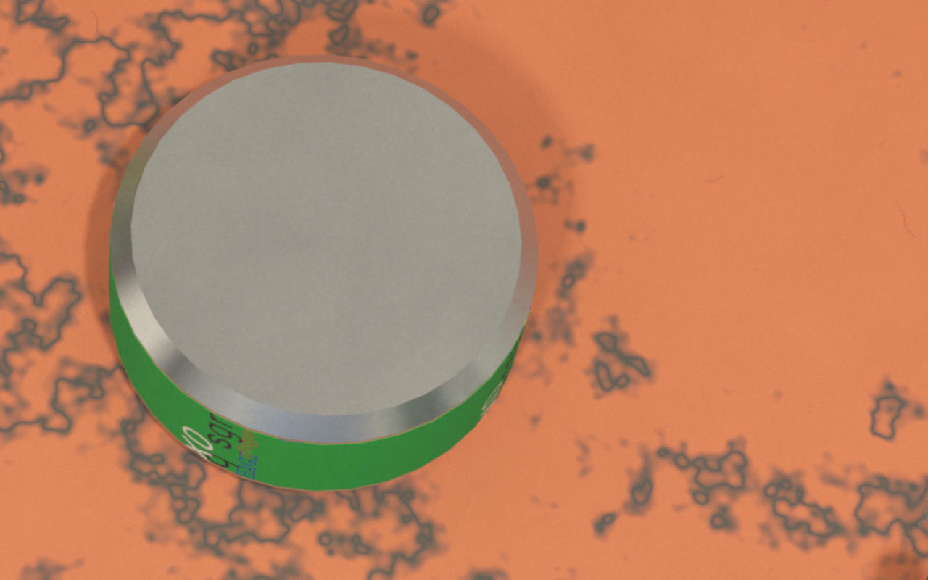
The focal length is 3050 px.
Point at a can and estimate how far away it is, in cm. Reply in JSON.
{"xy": [320, 272], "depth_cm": 59.6}
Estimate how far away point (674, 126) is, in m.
0.66
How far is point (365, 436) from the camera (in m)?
0.59
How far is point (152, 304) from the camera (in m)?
0.59
